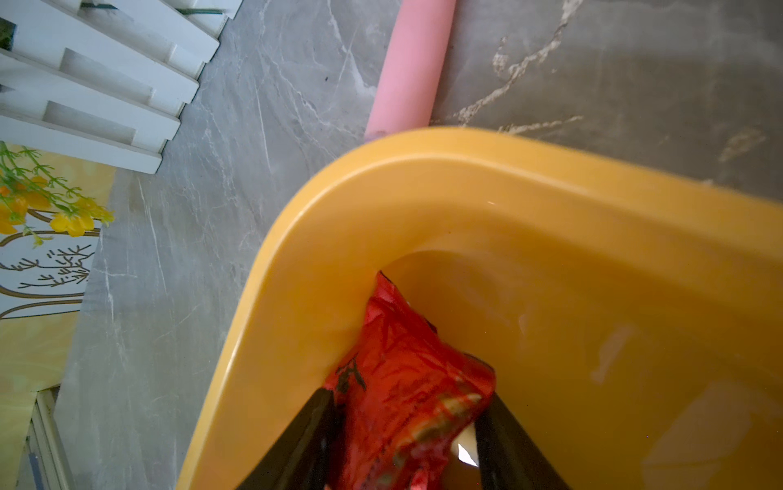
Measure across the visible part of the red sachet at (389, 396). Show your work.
Real size ≈ 4.4 cm
Edge pixels: (335, 370), (461, 431)
Apparent size = √((461 - 335)² + (431 - 370)²) = 140 px
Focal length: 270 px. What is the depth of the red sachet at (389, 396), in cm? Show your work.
Distance from the camera = focal length · real size / apparent size = 270 · 4.4 / 140 = 8.5 cm
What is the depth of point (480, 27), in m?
0.117
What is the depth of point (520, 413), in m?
0.097
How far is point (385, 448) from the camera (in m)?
0.074
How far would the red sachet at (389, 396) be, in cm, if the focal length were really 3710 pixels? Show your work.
Distance from the camera = focal length · real size / apparent size = 3710 · 4.4 / 140 = 116.6 cm
